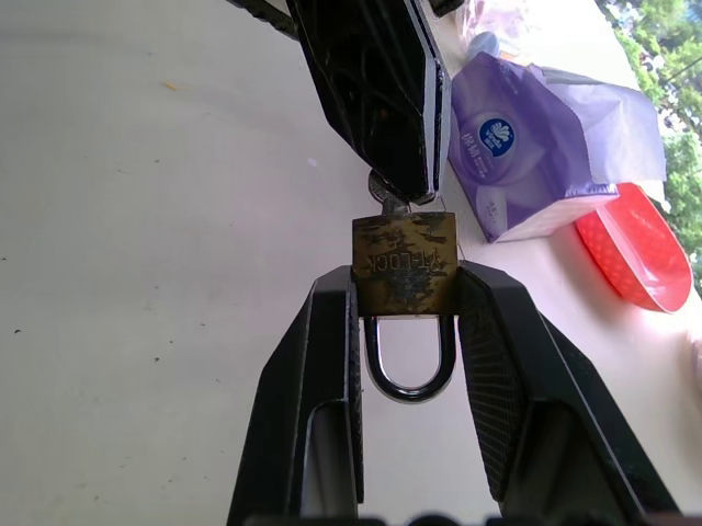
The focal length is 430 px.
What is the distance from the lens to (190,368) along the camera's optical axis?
16.4 cm

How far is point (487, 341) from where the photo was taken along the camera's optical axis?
75 mm

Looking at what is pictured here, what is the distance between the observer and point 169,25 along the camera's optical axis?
0.23m

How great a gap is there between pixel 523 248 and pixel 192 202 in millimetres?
231

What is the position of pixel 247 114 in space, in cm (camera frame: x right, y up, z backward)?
(-5.3, 8.0, -23.3)

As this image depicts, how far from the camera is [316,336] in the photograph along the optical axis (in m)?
0.07

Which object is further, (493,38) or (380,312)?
(493,38)

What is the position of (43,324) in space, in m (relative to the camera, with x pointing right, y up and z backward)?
(-0.100, -0.020, -0.141)

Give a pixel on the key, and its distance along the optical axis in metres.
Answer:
(387, 189), 0.111 metres

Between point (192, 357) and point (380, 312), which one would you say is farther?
point (192, 357)

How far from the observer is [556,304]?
0.995 ft

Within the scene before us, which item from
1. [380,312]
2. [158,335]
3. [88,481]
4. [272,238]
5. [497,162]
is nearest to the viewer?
[380,312]

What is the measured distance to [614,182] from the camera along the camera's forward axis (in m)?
0.27

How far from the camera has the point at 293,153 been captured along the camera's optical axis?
0.24m

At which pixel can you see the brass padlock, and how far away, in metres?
(403, 264), 0.095 metres

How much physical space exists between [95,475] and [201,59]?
20.0 centimetres

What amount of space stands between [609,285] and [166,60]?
355 mm

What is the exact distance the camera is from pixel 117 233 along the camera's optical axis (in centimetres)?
16.8

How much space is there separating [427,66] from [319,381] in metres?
0.07
